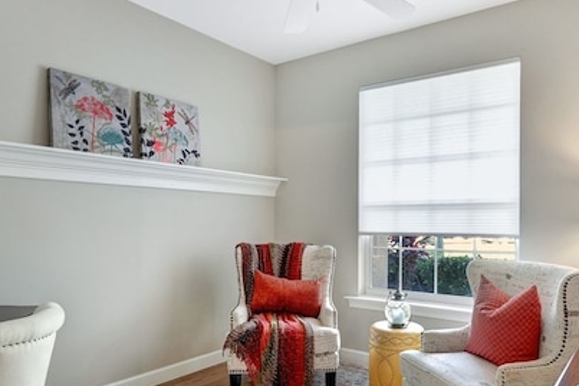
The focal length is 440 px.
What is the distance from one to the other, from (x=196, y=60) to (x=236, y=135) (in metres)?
0.69

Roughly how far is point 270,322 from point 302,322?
0.22 metres

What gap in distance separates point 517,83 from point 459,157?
0.64 m

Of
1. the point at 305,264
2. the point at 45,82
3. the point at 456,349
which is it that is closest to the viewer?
the point at 456,349

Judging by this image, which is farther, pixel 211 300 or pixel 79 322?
pixel 211 300

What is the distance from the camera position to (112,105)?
128 inches

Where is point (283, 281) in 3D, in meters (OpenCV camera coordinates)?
(-0.03, 0.69, 3.38)

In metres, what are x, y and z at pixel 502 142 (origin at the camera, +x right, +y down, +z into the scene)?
(1.52, -0.36, 3.02)

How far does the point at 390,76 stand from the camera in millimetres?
3661

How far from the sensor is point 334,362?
2930 mm

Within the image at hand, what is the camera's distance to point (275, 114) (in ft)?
14.7

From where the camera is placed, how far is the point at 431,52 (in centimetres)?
343

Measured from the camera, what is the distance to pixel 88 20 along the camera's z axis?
10.5ft

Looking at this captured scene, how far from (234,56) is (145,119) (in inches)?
45.1

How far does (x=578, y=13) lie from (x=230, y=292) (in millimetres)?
3373

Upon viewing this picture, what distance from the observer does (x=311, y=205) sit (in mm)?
4118

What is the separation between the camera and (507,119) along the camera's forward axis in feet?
9.86

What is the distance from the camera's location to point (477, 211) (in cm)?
311

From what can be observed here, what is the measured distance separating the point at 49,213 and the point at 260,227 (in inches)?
71.4

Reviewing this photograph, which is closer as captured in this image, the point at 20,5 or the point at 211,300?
the point at 20,5

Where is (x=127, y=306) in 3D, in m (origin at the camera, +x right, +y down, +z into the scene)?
(-1.15, 0.83, 3.28)

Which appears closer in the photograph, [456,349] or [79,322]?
[456,349]

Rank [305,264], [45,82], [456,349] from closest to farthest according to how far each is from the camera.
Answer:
[456,349] → [45,82] → [305,264]
